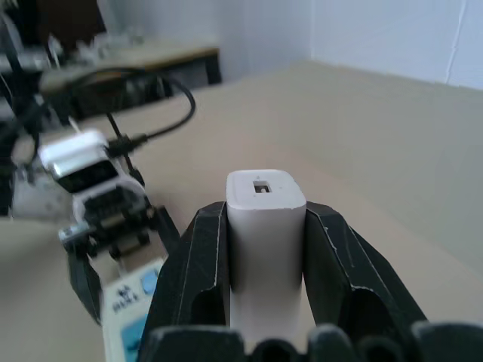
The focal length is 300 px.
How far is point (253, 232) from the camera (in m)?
0.08
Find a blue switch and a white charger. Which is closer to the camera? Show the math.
Blue switch: pixel (149, 278), depth ≈ 23.1 cm
White charger: pixel (266, 200), depth ≈ 8.3 cm
Depths: 8.3 < 23.1
Answer: white charger
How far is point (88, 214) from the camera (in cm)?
25.1
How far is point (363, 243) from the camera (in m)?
0.07
